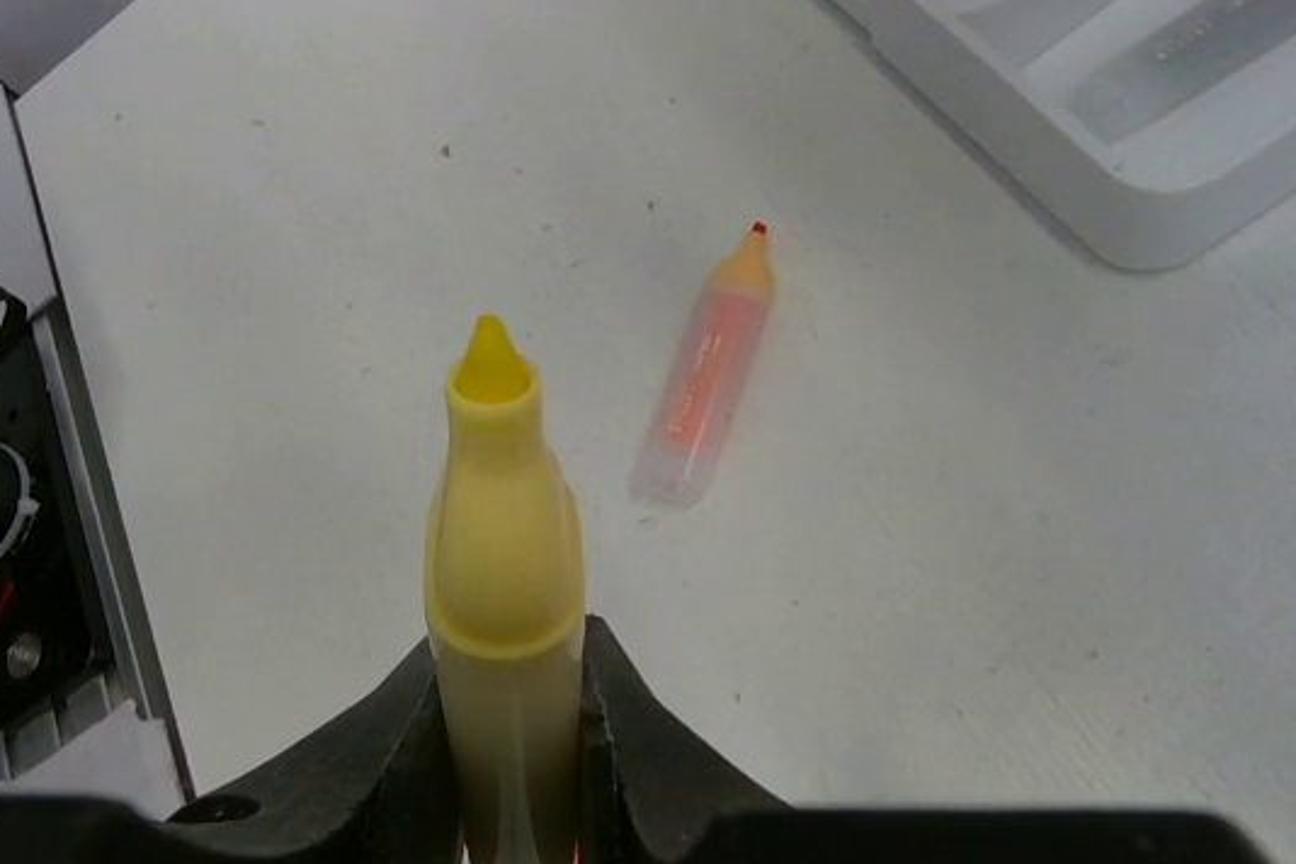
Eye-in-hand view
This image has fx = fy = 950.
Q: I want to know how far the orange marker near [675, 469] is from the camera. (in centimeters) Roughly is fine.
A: Close to 32 centimeters.
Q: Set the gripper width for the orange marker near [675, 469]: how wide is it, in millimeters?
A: Just about 24 millimeters.
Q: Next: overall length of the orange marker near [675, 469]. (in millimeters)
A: About 105 millimeters.
